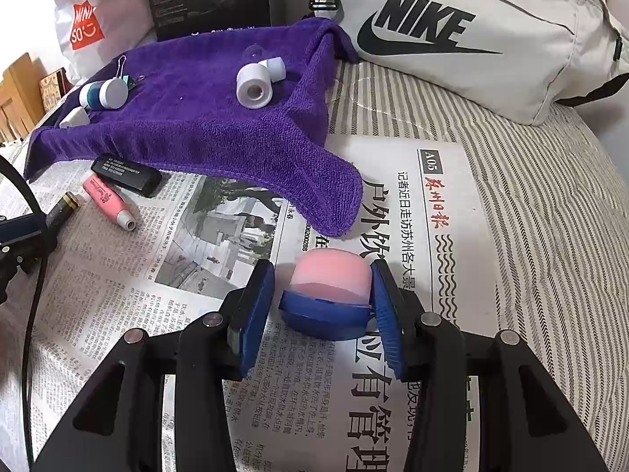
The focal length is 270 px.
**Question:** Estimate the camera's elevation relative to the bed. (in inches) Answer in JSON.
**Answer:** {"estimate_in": 4.7}

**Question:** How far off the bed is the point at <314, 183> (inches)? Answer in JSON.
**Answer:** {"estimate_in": 0.9}

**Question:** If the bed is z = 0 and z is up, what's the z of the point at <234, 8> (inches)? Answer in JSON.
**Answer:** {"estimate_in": 2.3}

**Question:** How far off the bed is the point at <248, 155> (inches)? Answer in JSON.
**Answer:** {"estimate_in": 0.8}

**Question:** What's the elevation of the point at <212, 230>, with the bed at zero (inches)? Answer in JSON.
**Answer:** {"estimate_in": 0.0}

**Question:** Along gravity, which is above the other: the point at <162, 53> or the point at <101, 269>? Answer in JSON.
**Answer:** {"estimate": "point at <162, 53>"}

